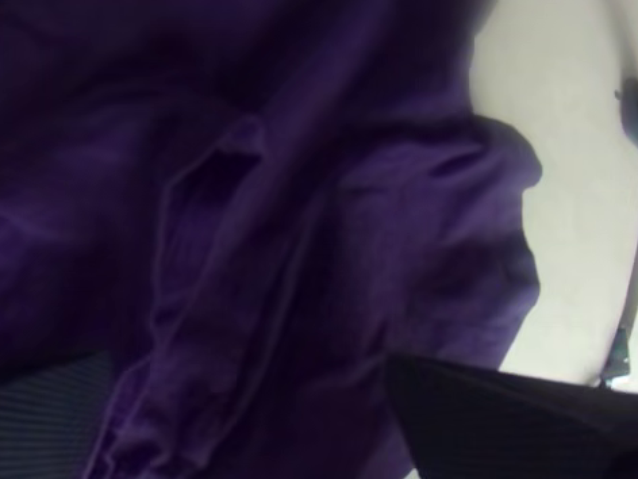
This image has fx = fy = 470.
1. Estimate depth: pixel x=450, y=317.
19.5 cm
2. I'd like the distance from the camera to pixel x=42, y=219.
12.4 cm
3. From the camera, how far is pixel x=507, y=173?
19.1 cm
